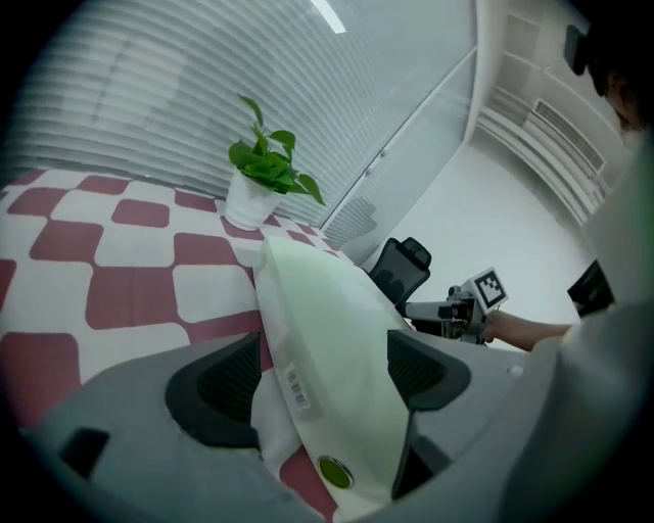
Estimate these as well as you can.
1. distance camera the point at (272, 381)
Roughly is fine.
12 centimeters
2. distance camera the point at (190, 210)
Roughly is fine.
21 centimeters
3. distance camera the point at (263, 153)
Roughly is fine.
22 centimeters
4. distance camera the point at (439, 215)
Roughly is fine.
141 centimeters
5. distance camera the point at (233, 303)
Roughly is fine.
15 centimeters
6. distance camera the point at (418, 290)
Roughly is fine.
153 centimeters
